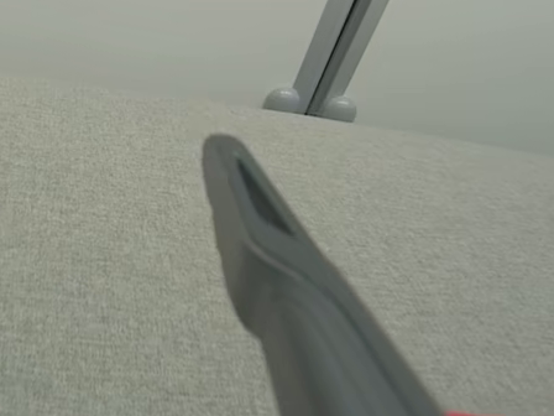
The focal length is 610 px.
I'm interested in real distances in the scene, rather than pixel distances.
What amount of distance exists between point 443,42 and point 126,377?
631 mm

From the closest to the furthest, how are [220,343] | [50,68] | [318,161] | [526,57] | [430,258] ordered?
[220,343] → [430,258] → [318,161] → [50,68] → [526,57]

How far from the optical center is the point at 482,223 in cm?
37.6

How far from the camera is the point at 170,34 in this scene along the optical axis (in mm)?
658

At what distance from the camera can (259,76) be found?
2.355ft

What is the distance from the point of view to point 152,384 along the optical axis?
217 millimetres

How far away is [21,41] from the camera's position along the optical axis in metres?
0.62

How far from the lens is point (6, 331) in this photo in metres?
0.21

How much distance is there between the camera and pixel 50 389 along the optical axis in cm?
20.1

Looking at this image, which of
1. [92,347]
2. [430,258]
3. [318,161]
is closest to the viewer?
[92,347]

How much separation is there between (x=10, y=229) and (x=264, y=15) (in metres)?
0.49

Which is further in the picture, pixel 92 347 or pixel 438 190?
pixel 438 190

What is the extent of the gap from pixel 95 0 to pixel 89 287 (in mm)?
468

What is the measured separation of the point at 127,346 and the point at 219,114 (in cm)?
20.9

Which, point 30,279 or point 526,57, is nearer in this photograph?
point 30,279

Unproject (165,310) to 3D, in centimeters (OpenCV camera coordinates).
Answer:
(-4.3, 4.0, 24.4)

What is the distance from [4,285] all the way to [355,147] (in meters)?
0.26

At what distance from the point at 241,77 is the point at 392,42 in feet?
0.57

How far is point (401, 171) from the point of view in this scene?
40.4 cm

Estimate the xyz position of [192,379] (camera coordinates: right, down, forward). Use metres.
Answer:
(-0.030, 0.060, 0.225)

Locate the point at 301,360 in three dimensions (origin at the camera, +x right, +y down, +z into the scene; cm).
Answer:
(0.2, 1.7, 7.4)

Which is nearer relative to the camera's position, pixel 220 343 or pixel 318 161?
pixel 220 343

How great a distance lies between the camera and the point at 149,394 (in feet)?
0.70
